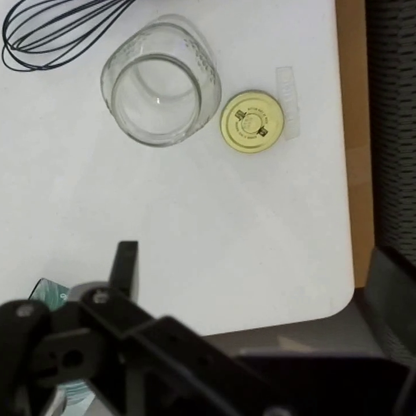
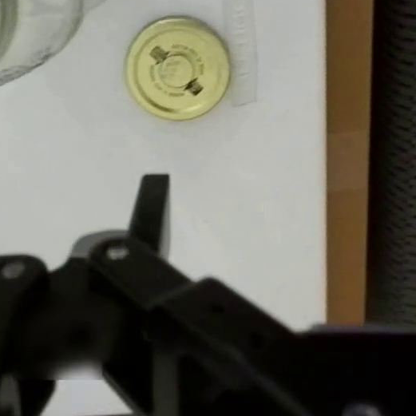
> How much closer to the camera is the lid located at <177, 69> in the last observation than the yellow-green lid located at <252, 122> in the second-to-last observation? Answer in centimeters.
8.3 cm
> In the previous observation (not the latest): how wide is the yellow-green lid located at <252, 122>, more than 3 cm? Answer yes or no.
Yes
